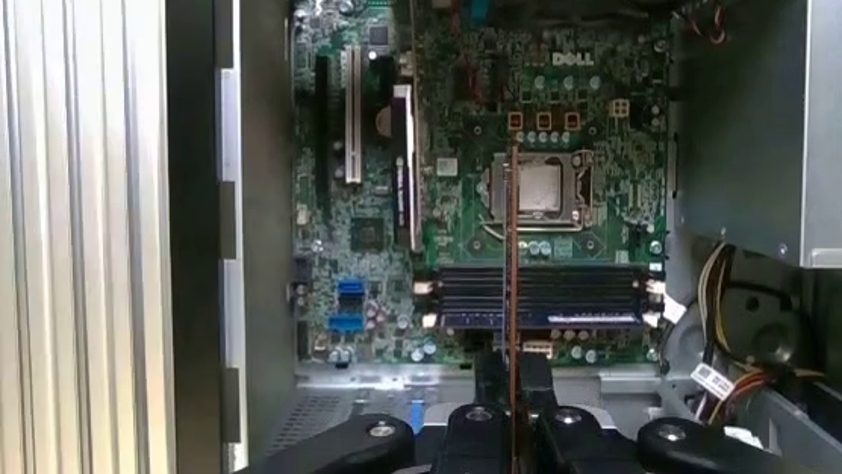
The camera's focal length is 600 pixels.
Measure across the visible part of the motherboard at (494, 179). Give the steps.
True size ≈ 24.4 cm
Edges: (295, 178), (666, 180)
Size in the image = √((666 − 295)² + (180 − 178)²) = 371 px
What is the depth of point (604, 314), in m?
0.385
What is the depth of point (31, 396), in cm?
41.7
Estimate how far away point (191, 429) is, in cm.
24.2
